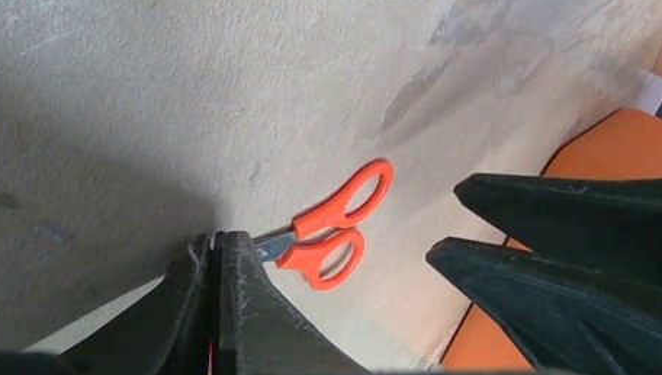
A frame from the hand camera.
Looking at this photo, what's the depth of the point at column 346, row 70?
approximately 15.5 cm
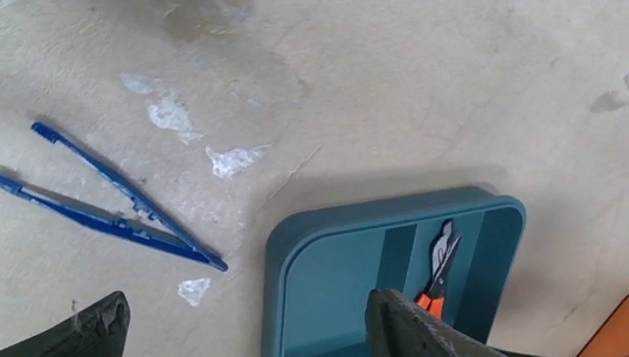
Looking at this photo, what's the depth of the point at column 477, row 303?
approximately 33.3 cm
